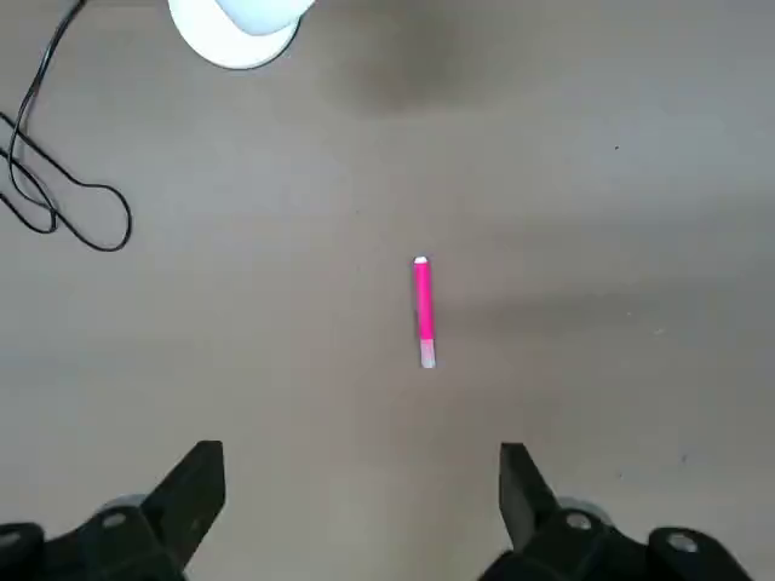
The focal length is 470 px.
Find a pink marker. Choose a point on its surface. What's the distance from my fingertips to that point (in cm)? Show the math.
Where the fingertips would meet: at (364, 449), depth ≈ 15.6 cm
Pink marker: at (420, 263), depth ≈ 54.3 cm
Forward = object depth − fingertip depth = 54.3 − 15.6 = 38.7 cm
Right of the fingertips ≈ 4.4 cm
Down from the fingertips ≈ -9.0 cm
Total distance = √(forward² + right² + down²) = √(38.7² + 4.4² + (-9.0)²) = 40.0 cm
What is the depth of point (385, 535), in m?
0.620
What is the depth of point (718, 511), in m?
0.608
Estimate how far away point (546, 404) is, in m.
0.582
